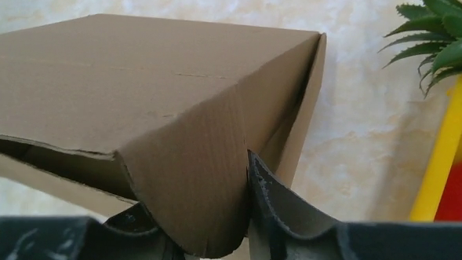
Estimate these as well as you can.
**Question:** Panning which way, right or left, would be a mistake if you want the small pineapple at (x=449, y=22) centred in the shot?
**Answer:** left

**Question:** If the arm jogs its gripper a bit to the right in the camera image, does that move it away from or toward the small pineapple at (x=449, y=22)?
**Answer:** toward

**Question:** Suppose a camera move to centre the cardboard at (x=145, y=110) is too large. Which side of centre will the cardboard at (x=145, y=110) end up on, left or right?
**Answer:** right

